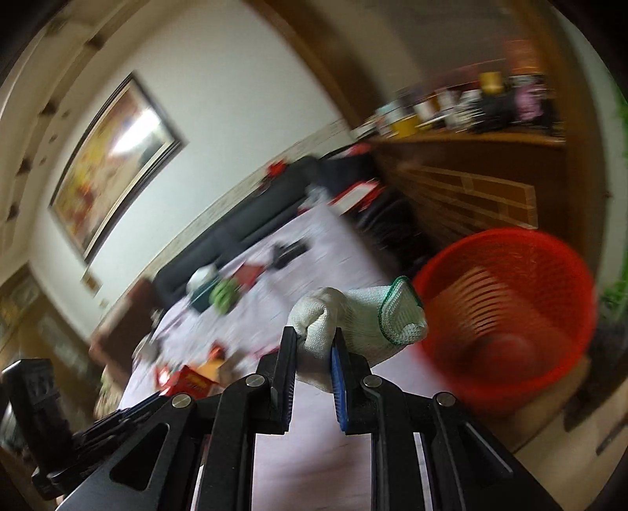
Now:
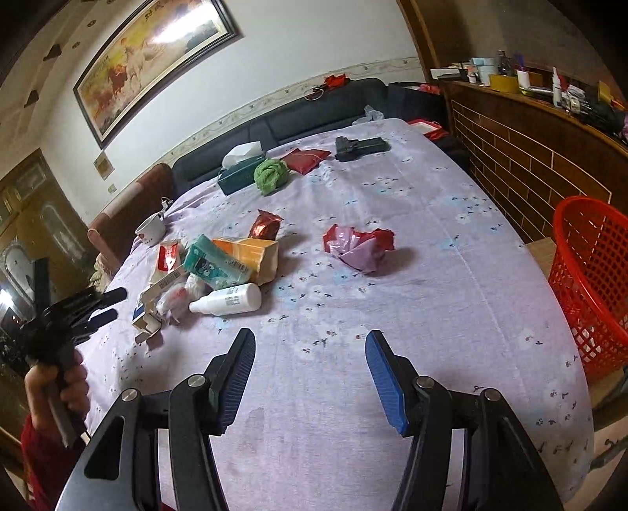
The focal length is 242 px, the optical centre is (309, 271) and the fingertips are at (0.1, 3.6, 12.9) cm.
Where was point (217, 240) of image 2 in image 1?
[190, 363]
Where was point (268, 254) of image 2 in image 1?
[221, 372]
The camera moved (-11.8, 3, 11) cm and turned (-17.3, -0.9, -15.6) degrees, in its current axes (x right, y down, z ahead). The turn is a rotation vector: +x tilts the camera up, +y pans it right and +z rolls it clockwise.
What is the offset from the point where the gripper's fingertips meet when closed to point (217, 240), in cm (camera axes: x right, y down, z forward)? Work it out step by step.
Match in image 1: (190, 363)
Lens distortion: too large to triangulate
Estimated depth: about 30.9 cm
Right of the camera: about -12.4 cm
Down from the camera: about -4.2 cm
From the fingertips = (right, down, depth) - fingertips = (-12.4, -4.2, 30.9) - (0.1, 3.6, 12.9) = (-12.5, -7.8, 18.0) cm
Would closing now pinch that exact spot? no
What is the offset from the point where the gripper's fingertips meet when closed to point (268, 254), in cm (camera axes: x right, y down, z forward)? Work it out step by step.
Match in image 1: (221, 372)
Lens distortion: too large to triangulate
Estimated depth: about 27.2 cm
Right of the camera = (x - centre x) * depth / focal length = (268 - 309) * 27.2 / 242 = -4.6 cm
Down from the camera = (y - centre y) * depth / focal length = (254 - 271) * 27.2 / 242 = -1.9 cm
From the fingertips = (right, down, depth) - fingertips = (-4.6, -1.9, 27.2) - (0.1, 3.6, 12.9) = (-4.7, -5.5, 14.3) cm
Would closing now pinch that exact spot? no
